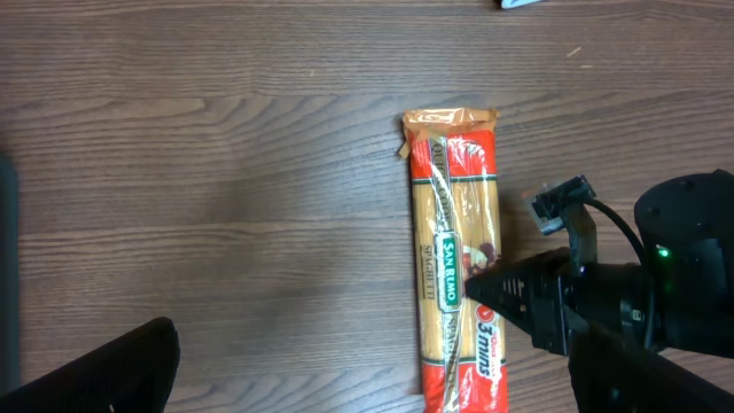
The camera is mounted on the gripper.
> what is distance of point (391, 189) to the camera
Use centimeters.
About 38.9 centimeters from the camera.
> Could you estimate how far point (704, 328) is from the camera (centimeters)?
Around 21.4 centimeters.
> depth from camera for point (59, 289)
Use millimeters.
It's 356 millimeters away.
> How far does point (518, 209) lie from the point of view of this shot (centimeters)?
40.6 centimeters or so.
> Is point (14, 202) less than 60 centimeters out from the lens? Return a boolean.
True
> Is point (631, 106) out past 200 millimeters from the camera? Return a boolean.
True
